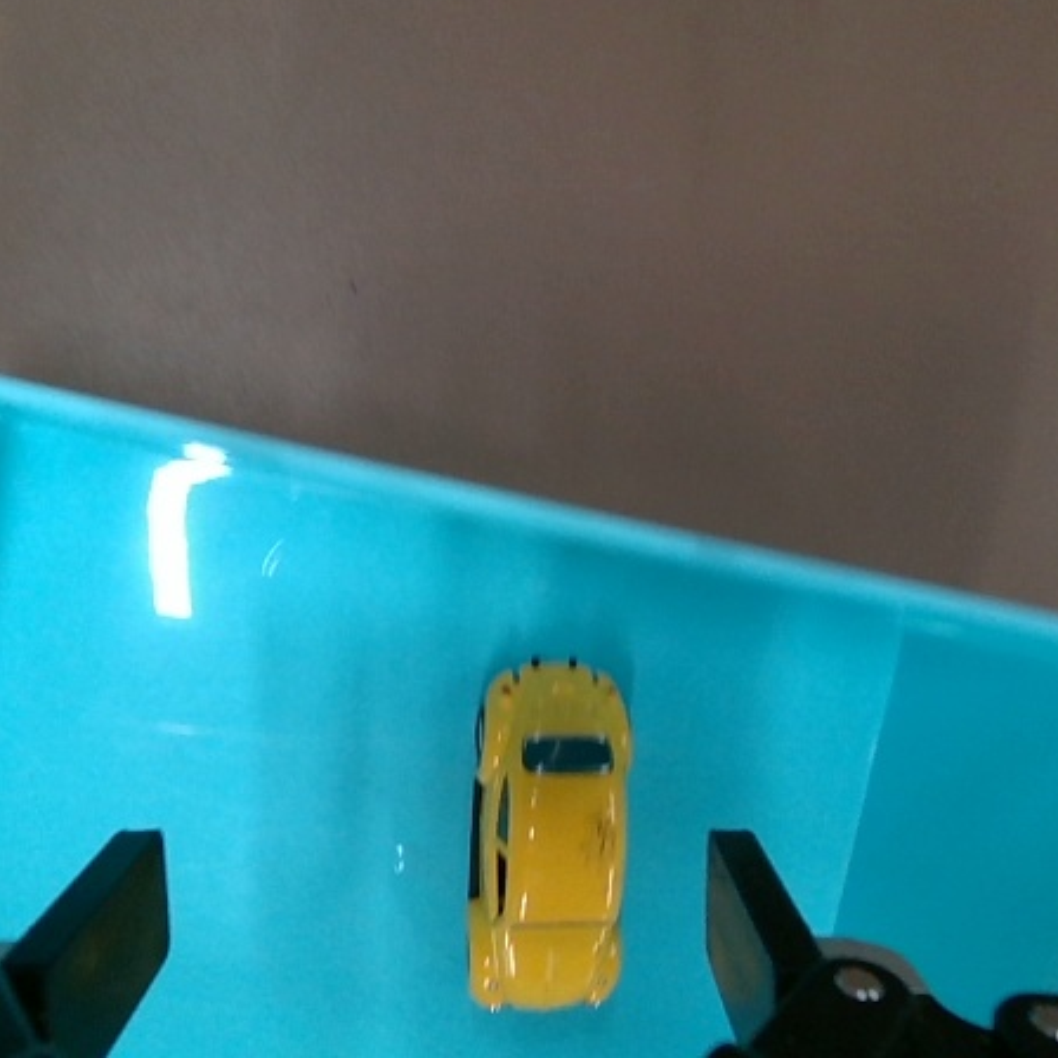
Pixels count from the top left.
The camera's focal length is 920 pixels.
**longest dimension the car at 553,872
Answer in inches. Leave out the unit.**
3.7

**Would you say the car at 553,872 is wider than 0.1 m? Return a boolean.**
False

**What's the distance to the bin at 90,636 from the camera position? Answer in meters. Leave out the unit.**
0.263

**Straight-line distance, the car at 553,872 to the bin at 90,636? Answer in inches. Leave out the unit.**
5.8

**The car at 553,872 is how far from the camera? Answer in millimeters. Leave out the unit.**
244

